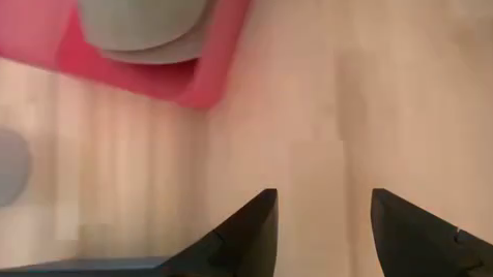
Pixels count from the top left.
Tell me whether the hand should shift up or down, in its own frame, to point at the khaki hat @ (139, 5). up
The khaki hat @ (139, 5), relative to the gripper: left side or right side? left
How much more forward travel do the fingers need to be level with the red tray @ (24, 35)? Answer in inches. 8.4in
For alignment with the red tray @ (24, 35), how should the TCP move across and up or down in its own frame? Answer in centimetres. left 25.2cm / up 4.9cm
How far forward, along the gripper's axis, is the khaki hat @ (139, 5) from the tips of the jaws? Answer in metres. 0.160m
